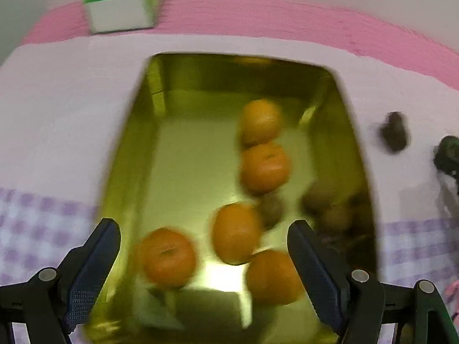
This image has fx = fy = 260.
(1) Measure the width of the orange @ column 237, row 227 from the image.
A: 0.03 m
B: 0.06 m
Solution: A
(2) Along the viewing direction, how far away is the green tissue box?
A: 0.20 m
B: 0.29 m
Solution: B
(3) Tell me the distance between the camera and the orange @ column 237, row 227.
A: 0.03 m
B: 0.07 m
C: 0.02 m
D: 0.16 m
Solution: D
